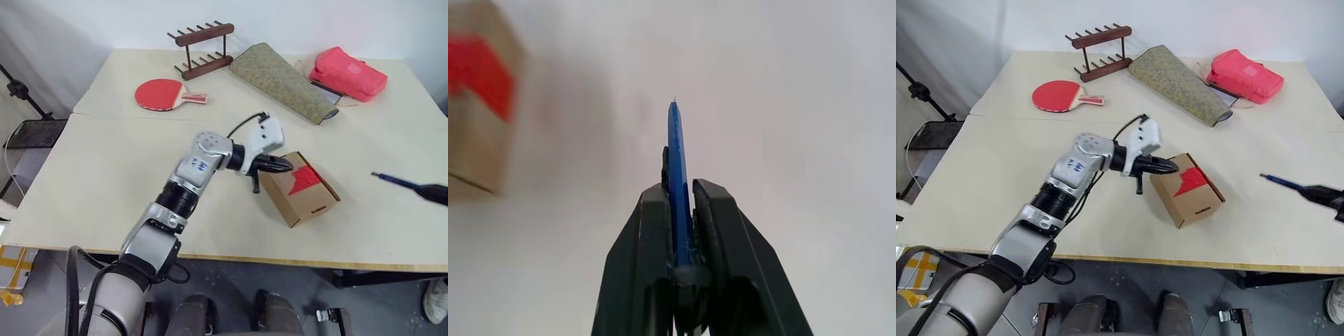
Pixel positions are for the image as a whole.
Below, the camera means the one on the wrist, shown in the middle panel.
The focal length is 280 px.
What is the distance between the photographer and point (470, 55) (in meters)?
0.198

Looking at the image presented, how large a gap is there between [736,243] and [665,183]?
35mm

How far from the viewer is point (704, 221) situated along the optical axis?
0.072 meters

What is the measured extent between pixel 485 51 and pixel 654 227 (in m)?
0.219

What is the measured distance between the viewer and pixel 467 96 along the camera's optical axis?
0.624 ft

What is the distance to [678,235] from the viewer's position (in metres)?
0.069

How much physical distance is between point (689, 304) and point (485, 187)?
0.202m

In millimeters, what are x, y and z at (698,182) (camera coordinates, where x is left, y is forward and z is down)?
(-10, 86, 5)

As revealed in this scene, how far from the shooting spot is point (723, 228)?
65 millimetres

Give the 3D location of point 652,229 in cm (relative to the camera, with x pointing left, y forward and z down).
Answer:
(0.3, 6.5, 1.5)

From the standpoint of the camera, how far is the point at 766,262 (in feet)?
0.199

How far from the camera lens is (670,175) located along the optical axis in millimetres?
89

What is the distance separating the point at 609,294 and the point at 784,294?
0.035 m

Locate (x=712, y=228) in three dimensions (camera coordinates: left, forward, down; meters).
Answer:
(-0.011, 0.067, 0.015)

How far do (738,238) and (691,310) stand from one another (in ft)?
0.063

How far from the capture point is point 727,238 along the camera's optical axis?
0.063m

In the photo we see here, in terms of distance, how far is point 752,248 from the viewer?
0.063m

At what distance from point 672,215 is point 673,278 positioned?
0.019m
